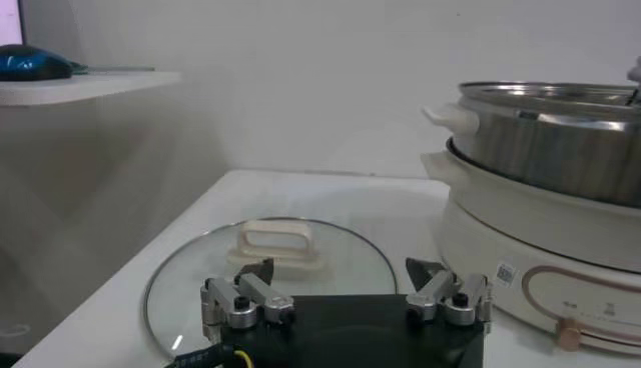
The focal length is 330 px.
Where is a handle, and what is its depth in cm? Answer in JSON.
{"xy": [453, 116], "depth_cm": 34.1}
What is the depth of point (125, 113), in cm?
72.7
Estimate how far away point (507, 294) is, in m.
0.32
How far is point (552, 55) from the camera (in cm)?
60.4
